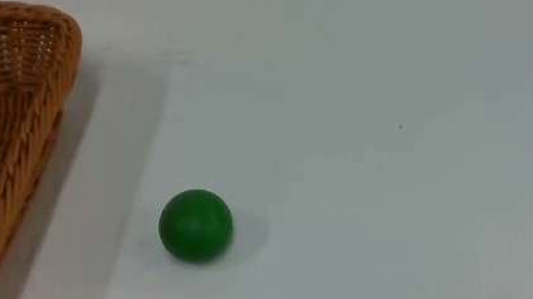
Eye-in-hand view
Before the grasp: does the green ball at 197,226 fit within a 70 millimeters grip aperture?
yes

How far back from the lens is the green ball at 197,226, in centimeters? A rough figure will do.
45

